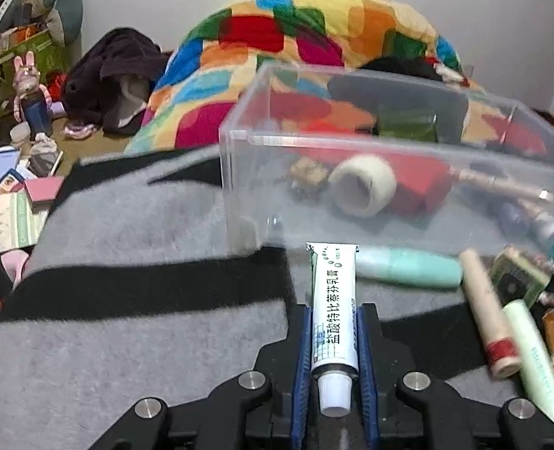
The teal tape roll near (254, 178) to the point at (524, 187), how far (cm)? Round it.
I don't see a teal tape roll.
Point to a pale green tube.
(540, 360)
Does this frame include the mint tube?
Yes.
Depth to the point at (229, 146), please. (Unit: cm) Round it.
About 16 cm.
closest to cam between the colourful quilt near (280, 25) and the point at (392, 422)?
The point at (392, 422).
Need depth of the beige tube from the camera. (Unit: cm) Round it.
About 15 cm.
